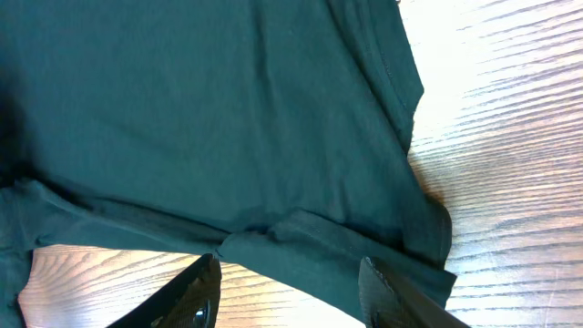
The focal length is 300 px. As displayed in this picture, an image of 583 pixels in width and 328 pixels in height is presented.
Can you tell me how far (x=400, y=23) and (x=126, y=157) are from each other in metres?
0.32

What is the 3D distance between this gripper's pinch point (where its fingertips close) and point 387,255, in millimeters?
151

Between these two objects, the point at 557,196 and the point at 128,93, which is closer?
the point at 557,196

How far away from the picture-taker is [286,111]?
25.4 centimetres

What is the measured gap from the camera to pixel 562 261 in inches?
7.62

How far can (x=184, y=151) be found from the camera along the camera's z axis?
30.8 centimetres

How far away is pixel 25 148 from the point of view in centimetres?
42.7

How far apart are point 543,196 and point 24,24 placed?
588mm

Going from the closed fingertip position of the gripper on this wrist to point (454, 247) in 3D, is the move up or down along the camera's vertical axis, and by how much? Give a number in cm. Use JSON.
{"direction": "down", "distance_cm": 2.8}

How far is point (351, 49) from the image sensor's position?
0.741ft

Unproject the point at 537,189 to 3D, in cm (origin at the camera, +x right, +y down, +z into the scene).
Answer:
(16.4, 1.8, 19.3)

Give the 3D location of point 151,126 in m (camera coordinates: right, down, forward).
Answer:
(-0.149, -0.040, 0.321)

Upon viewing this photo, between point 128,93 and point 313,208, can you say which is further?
point 128,93

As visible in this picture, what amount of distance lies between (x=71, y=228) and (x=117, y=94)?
0.20 meters

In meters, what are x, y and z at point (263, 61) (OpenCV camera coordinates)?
(-0.022, -0.088, 0.258)

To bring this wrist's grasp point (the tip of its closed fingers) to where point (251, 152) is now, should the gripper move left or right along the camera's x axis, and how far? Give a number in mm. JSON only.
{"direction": "left", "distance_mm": 34}

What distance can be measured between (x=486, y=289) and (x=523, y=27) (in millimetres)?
180

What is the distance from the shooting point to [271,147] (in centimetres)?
26.5

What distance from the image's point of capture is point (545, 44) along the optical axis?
7.10 inches

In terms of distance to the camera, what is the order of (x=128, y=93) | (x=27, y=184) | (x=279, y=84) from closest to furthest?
(x=279, y=84)
(x=128, y=93)
(x=27, y=184)

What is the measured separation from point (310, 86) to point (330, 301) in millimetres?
180

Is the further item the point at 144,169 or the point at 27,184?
the point at 27,184

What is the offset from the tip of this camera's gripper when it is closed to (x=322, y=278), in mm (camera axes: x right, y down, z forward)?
(28, 63, 154)

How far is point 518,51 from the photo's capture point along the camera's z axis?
18.6 cm

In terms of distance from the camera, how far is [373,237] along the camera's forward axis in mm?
239

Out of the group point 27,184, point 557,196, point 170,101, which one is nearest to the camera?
point 557,196

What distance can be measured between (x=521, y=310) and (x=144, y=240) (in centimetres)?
36.1
